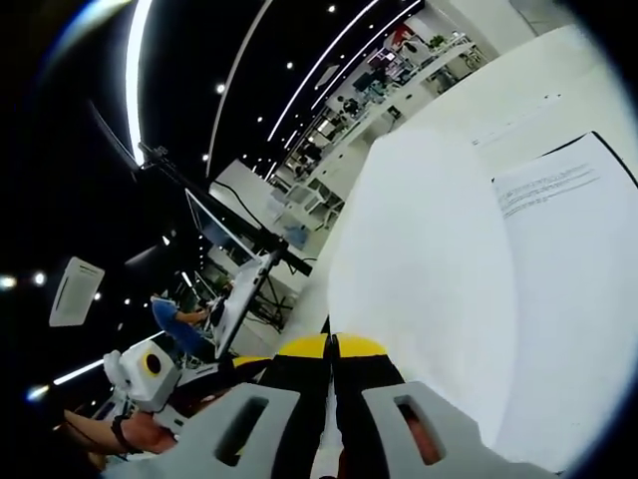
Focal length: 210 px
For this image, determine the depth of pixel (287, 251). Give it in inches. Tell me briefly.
The photo places pixel (287, 251) at a depth of 24.4 inches.

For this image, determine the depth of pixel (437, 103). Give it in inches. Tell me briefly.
The photo places pixel (437, 103) at a depth of 23.6 inches.

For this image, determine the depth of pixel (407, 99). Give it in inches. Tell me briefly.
The photo places pixel (407, 99) at a depth of 64.8 inches.

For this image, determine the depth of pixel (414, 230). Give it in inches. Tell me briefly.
The photo places pixel (414, 230) at a depth of 11.8 inches.

